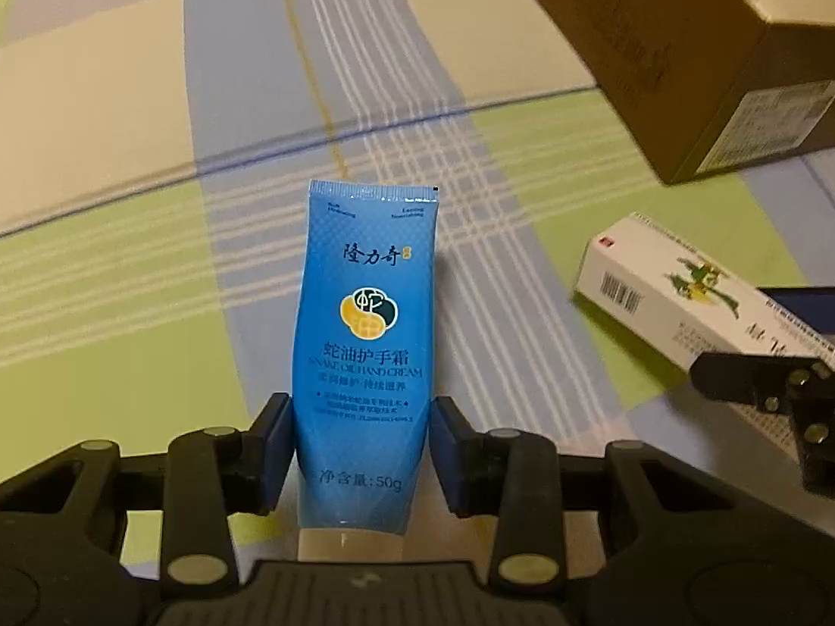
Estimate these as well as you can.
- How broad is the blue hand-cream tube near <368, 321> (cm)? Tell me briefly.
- 4.1 cm or so.
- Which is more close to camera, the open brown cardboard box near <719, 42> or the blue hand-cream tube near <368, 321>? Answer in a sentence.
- Pretty sure it's the blue hand-cream tube.
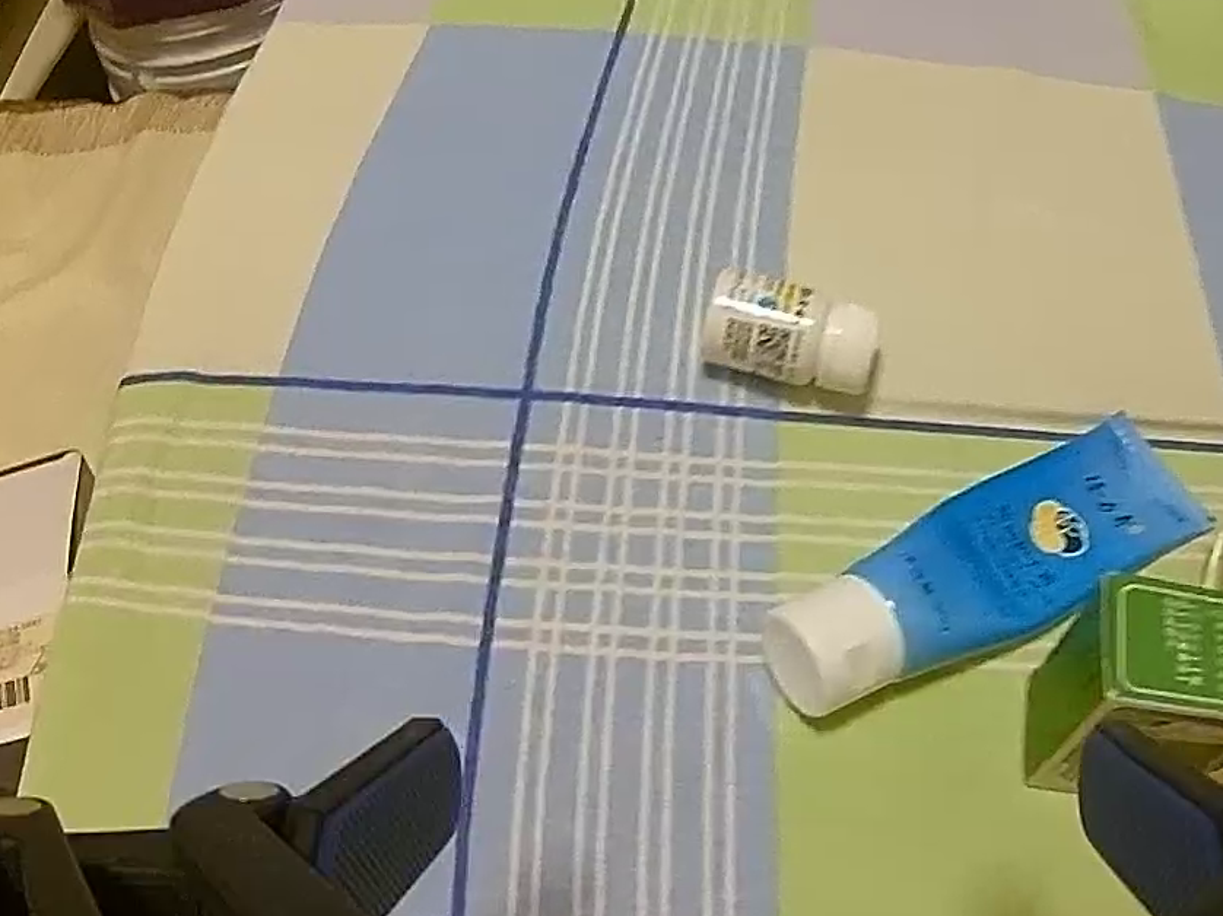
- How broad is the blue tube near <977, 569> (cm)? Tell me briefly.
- 4.2 cm or so.
